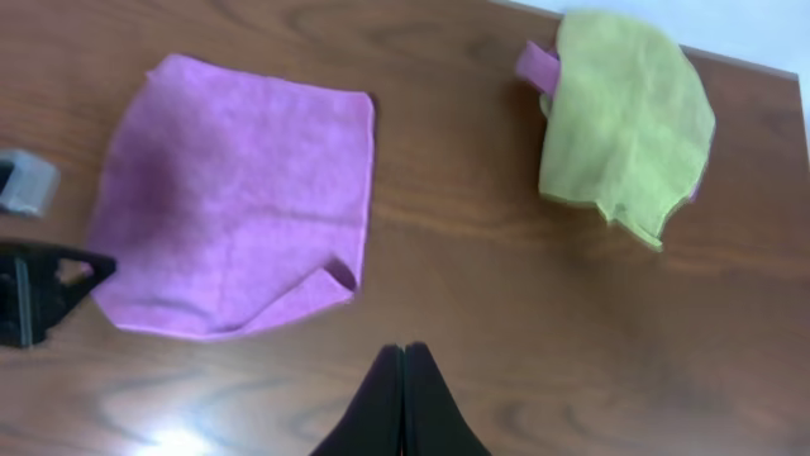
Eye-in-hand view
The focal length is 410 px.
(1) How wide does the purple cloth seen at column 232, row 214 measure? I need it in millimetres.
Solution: 287
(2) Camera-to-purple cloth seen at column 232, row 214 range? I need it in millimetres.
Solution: 451
